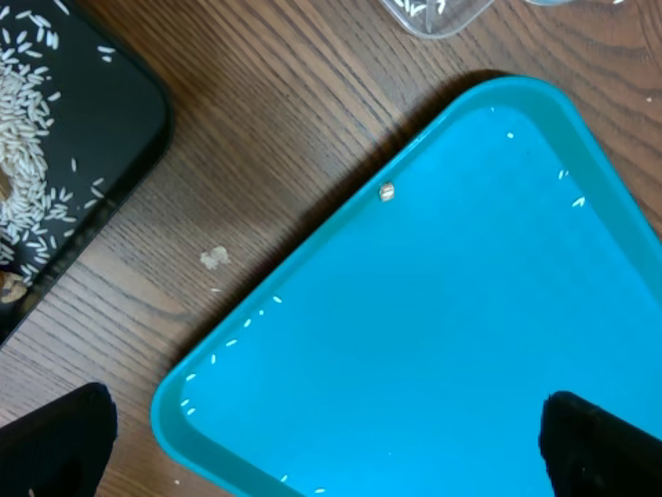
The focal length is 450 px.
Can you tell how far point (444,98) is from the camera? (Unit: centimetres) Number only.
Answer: 24
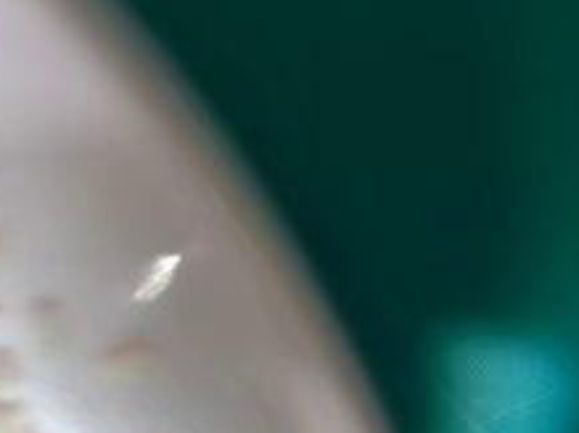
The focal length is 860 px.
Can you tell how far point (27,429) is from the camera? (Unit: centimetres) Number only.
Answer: 8
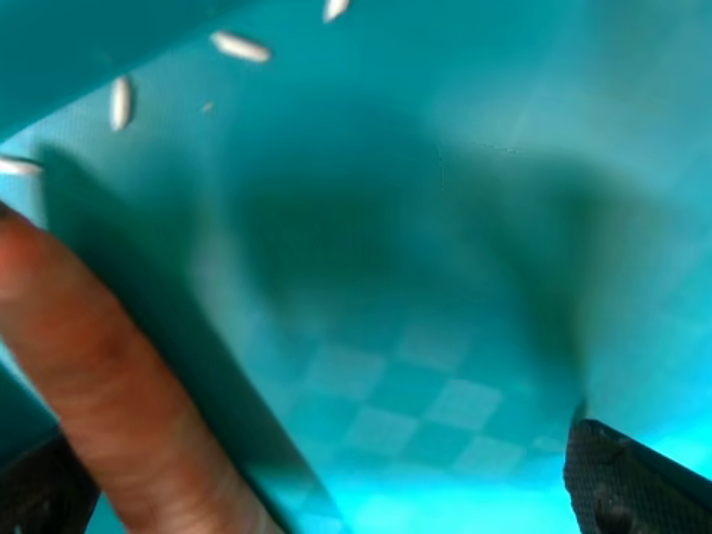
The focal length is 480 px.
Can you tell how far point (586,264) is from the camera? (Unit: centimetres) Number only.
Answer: 8
